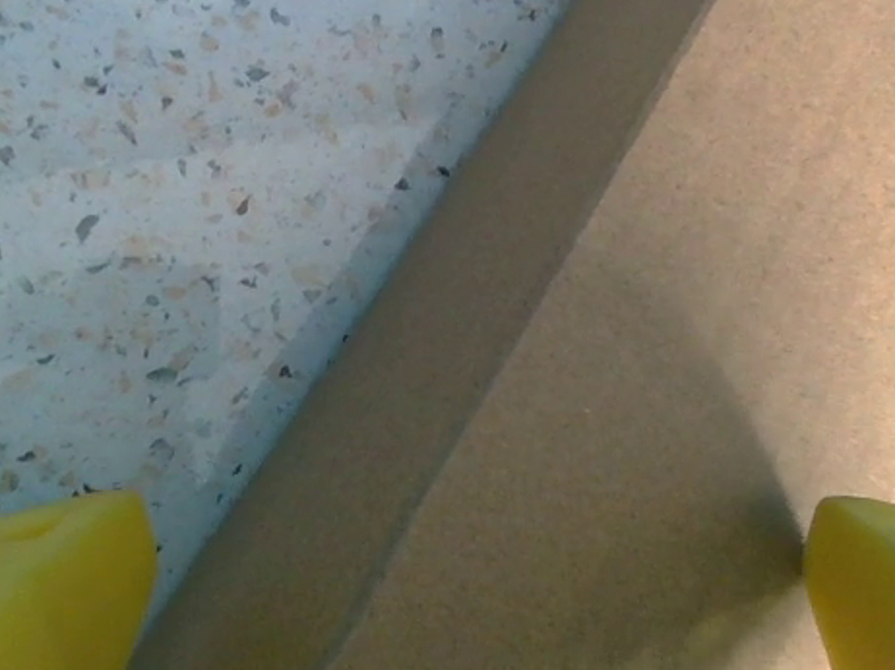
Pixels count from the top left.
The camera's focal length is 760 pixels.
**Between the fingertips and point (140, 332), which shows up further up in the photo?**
point (140, 332)

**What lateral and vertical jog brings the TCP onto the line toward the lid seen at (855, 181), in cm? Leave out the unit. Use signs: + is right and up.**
[5.3, 3.4]

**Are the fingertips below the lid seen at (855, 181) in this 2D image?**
yes

